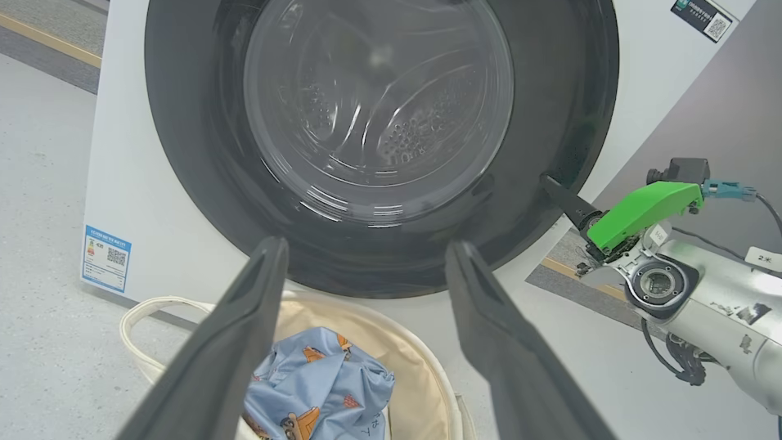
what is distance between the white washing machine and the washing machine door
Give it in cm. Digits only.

13.5

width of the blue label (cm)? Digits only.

7.3

